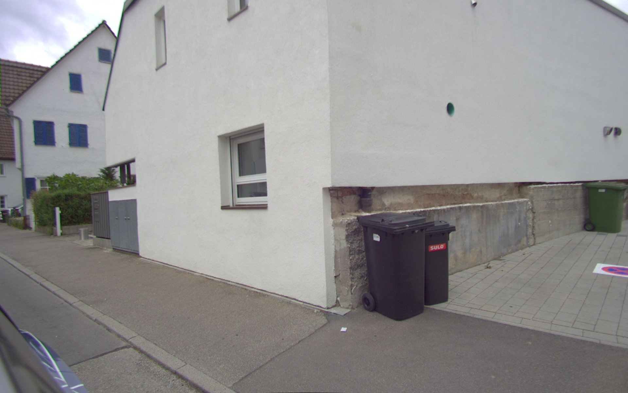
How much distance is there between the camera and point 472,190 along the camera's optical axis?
543cm

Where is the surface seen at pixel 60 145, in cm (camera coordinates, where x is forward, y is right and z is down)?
(1815, -1382, -269)

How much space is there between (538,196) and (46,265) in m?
10.4

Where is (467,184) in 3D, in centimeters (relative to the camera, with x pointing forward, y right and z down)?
(535, 260, -18)

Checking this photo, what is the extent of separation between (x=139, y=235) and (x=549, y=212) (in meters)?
8.65

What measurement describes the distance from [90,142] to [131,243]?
14724 mm

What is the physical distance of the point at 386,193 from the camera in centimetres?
435

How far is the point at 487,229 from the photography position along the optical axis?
5.58m

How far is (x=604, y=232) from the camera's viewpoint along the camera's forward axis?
6886 mm

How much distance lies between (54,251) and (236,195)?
749cm

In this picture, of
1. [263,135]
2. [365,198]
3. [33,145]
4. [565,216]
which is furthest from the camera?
[33,145]

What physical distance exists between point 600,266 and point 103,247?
1116 cm

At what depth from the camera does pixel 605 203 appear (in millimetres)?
6973

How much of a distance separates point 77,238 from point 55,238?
1.69m

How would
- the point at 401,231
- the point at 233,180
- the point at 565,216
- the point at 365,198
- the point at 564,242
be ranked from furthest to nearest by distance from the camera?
the point at 565,216 > the point at 564,242 > the point at 233,180 > the point at 365,198 > the point at 401,231

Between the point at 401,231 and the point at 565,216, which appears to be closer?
the point at 401,231

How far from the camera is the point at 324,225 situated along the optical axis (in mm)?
3755

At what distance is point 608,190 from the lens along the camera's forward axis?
6.89 meters

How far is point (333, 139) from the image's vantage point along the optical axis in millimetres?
3672

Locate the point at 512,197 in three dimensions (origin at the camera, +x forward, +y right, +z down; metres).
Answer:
(6.09, 3.78, 0.04)

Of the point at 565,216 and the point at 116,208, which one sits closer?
the point at 565,216

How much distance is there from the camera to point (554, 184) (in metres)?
6.56

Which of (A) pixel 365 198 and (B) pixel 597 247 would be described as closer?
(A) pixel 365 198
